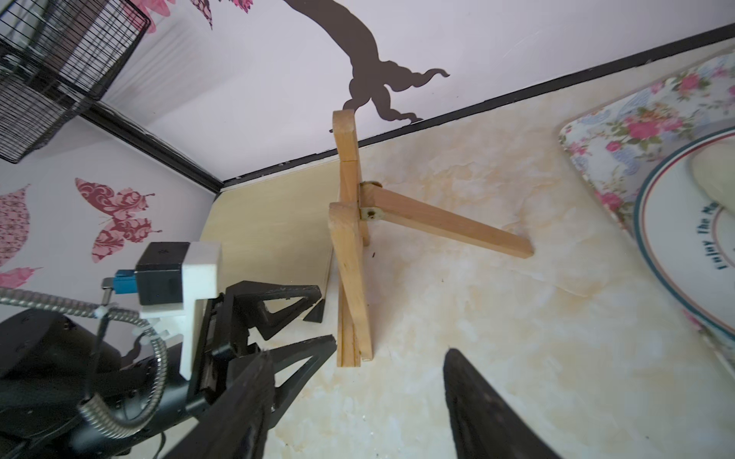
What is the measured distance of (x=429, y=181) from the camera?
41.7 centimetres

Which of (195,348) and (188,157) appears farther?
(188,157)

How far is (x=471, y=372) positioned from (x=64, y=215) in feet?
2.628

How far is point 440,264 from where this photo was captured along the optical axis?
13.92 inches

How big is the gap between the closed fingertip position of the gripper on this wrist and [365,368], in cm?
28.7

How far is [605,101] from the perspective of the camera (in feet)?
1.086

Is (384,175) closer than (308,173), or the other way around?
(384,175)

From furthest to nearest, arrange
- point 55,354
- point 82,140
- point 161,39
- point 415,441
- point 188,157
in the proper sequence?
point 188,157 > point 82,140 > point 161,39 > point 415,441 > point 55,354

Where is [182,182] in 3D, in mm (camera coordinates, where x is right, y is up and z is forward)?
(-508, 102, 741)

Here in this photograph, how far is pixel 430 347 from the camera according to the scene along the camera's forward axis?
1.042 feet

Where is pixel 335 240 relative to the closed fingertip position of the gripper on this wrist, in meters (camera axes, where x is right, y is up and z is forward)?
(-0.014, 0.040, 0.052)

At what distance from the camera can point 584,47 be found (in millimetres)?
370

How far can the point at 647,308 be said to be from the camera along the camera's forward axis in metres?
0.240

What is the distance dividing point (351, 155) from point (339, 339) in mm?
228

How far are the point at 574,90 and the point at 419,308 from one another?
354 mm

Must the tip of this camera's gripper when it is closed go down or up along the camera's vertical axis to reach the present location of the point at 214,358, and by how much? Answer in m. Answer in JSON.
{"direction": "down", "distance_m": 0.051}

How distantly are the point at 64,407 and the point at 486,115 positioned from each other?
540 millimetres

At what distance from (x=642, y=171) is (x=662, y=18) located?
218 millimetres

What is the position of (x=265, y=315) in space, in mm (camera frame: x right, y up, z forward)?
(-97, -93, 270)

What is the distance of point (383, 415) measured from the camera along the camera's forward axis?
1.031ft

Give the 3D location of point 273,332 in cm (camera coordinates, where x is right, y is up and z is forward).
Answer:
(-9.0, -11.1, 27.5)

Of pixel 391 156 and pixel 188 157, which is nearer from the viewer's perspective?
pixel 391 156

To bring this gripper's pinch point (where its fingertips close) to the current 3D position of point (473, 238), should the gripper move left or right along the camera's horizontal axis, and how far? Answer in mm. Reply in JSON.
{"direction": "right", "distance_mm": 105}

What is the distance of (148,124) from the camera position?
0.626 metres

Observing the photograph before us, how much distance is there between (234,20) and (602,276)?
57.8 cm

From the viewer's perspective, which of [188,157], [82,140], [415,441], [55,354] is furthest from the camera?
[188,157]

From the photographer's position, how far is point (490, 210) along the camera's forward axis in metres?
0.349
